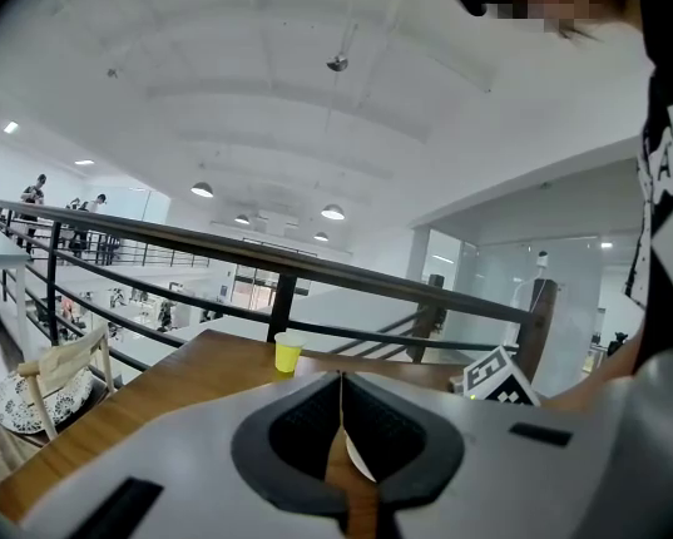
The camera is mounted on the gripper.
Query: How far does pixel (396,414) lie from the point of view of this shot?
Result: 6.0 centimeters or so.
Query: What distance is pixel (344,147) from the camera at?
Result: The depth is 337.3 centimeters.
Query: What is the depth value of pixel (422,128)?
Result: It's about 256.0 centimeters away.
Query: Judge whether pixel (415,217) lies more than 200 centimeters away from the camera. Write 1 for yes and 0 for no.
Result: 1
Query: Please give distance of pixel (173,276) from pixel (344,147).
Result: Estimated: 564.1 centimeters.
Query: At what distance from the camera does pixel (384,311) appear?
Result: About 230.5 centimeters.
